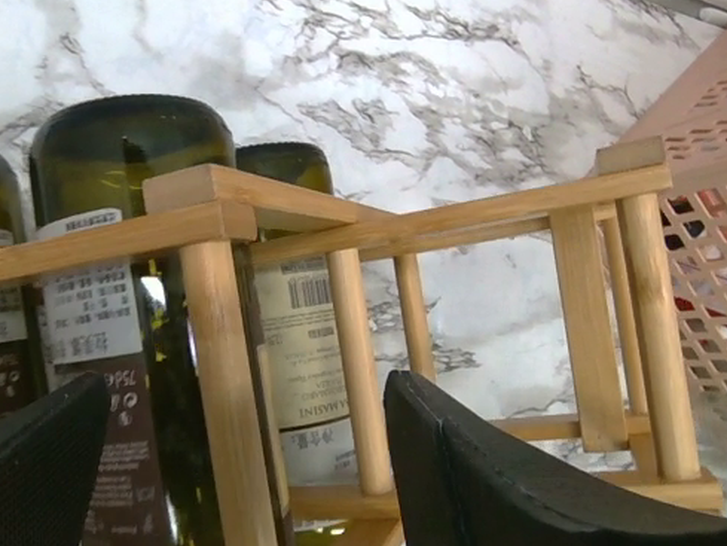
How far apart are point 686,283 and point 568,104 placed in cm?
16.6

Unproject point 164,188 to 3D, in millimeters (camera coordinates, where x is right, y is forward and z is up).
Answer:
(-48, 152, 21)

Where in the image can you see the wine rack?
(12, 255)

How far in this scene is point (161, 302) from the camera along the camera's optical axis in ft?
0.626

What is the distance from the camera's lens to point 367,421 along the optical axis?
0.249m

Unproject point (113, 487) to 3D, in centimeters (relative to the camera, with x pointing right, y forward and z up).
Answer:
(-7.7, 18.6, -6.6)

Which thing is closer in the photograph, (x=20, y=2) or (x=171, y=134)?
(x=171, y=134)

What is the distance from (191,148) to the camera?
0.671 feet

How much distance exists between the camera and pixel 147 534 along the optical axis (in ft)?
0.607

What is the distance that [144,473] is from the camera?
18.6cm

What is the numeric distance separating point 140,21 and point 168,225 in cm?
28.8

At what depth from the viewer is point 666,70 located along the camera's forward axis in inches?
24.09

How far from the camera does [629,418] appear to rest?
31.9 centimetres

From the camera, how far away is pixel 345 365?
25.1 centimetres

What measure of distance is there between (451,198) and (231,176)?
0.338m

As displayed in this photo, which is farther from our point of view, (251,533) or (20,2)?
(20,2)

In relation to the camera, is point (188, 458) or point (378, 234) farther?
point (378, 234)

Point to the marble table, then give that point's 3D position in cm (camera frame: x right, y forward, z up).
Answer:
[473, 73], at (8.0, 50.6, 14.9)

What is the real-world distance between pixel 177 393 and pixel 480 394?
32.2 centimetres
